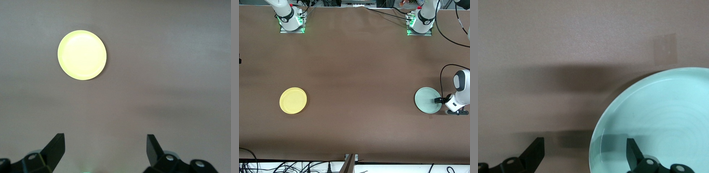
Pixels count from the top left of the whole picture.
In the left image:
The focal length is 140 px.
fingertips—the yellow plate @ x=82, y=55 distance in mm? No need to be exact. Format: JSON

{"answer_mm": 435}

